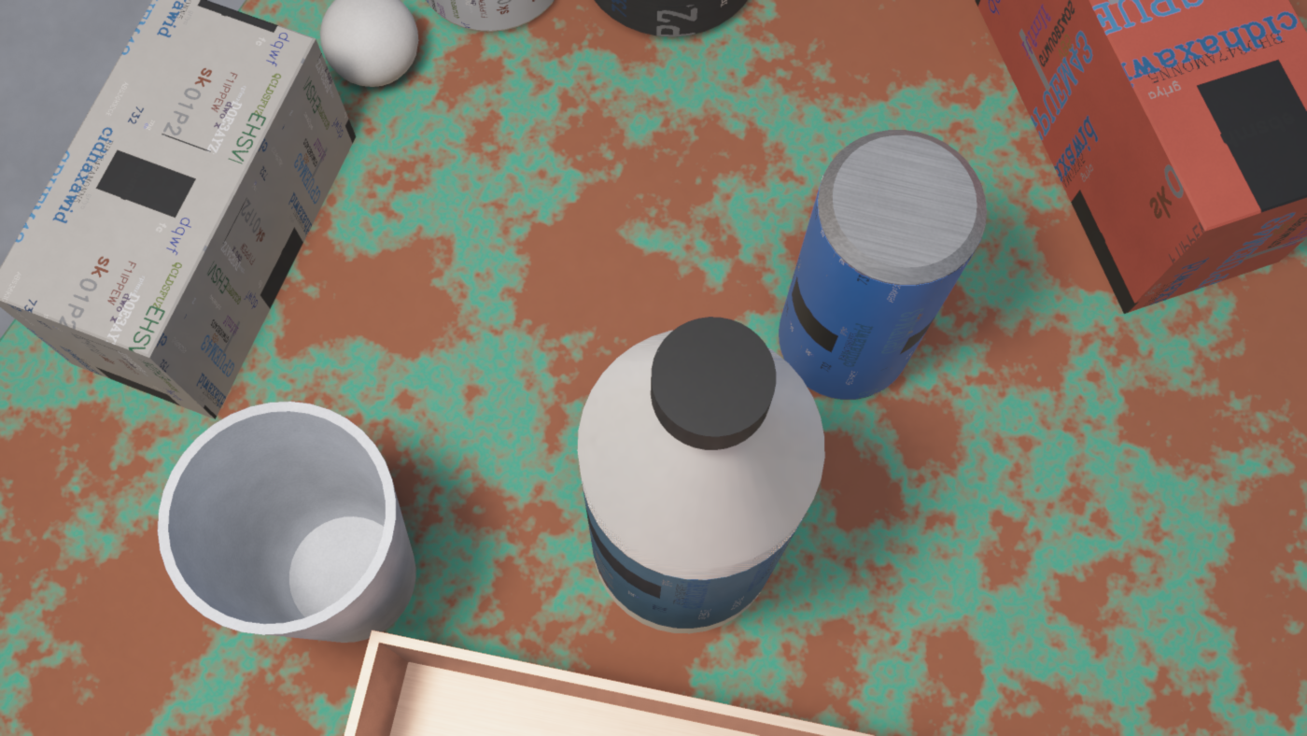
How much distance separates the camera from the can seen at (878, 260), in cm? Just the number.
42.8
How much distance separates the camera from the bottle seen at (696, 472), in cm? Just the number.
35.6
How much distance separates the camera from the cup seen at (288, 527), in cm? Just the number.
51.2
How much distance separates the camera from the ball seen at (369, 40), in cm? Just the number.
55.9
